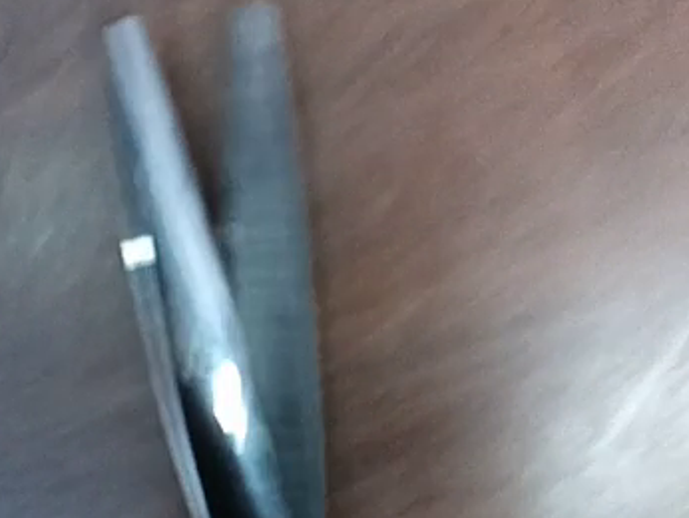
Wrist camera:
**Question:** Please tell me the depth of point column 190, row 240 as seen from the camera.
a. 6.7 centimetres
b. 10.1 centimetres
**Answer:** a.

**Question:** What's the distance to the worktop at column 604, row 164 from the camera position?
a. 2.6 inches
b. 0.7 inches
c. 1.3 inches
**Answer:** a.

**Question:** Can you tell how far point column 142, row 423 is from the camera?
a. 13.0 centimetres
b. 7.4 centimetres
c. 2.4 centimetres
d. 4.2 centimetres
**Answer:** b.

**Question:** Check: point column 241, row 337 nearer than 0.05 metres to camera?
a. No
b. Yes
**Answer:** a.

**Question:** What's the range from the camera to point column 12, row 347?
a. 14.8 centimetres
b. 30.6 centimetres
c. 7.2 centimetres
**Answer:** c.

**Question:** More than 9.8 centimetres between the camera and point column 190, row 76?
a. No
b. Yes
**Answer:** a.

